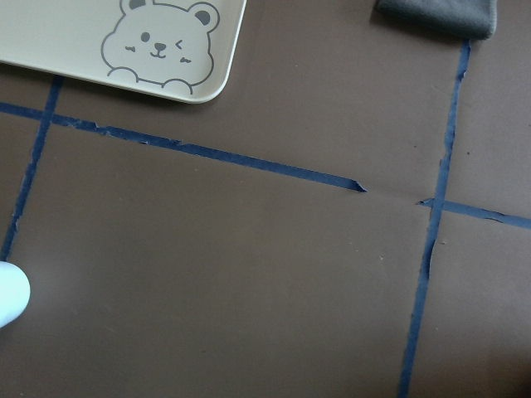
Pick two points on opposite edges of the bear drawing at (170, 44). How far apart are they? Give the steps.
Physical span ~ 10.4 cm
Edges: (106, 36), (210, 49)
Span in pixels = sqrt((210 - 106)**2 + (49 - 36)**2) = 105 px
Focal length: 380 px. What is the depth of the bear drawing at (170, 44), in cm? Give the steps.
Depth = focal length * physical span / span in pixels = 380 * 10.4 / 105 = 37.6 cm
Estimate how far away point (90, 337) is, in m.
0.354
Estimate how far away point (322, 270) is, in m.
0.370
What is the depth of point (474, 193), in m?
0.385
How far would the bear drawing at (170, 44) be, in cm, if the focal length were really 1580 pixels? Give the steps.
Depth = focal length * physical span / span in pixels = 1580 * 10.4 / 105 = 156.5 cm
